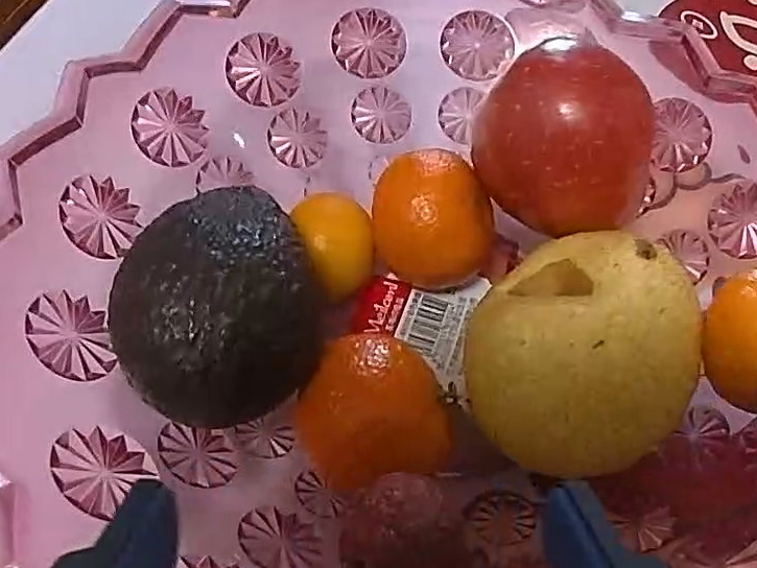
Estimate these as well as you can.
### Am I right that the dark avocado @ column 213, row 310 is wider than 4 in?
No.

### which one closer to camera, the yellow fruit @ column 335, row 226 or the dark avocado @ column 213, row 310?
The dark avocado sits closer.

